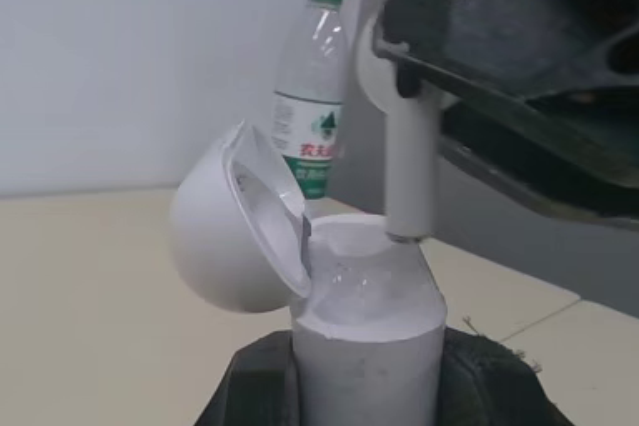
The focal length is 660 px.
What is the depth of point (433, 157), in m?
0.074
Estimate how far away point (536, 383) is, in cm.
7.5
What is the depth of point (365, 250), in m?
0.083
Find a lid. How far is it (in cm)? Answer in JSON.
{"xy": [238, 223], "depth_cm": 7.4}
